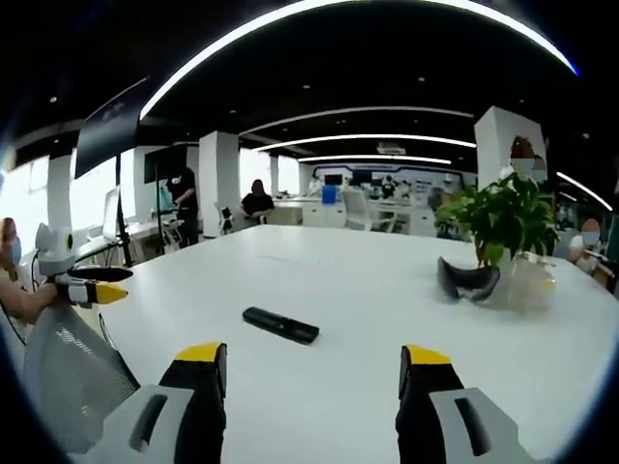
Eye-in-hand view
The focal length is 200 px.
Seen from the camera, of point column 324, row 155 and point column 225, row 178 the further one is point column 324, row 155.
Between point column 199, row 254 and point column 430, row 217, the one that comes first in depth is point column 199, row 254.
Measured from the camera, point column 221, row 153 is 3.13 m away.
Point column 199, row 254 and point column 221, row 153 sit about 3.13 m from each other.
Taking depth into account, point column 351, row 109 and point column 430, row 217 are 2.13 m apart.
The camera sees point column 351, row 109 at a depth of 2.76 m.
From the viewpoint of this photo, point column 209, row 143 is 3.02 m away.
